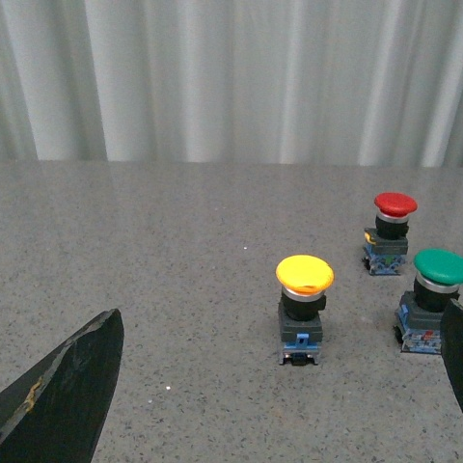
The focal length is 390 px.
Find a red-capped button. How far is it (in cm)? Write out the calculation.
Pixel: (395, 204)
Edge pixels: (375, 204), (417, 204)
Span in pixels = 417 - 375 = 42 px
Actual span ≈ 3.7 cm
Depth = focal length * actual span / span in pixels = 390 * 3.7 / 42 = 34.4 cm
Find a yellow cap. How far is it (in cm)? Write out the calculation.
Pixel: (303, 274)
Edge pixels: (276, 274), (333, 274)
Span in pixels = 333 - 276 = 57 px
Actual span ≈ 3.7 cm
Depth = focal length * actual span / span in pixels = 390 * 3.7 / 57 = 25.3 cm
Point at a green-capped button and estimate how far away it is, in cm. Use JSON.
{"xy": [445, 267], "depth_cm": 26.2}
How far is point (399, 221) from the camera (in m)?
0.35
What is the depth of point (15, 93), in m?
0.63
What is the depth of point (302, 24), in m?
0.56
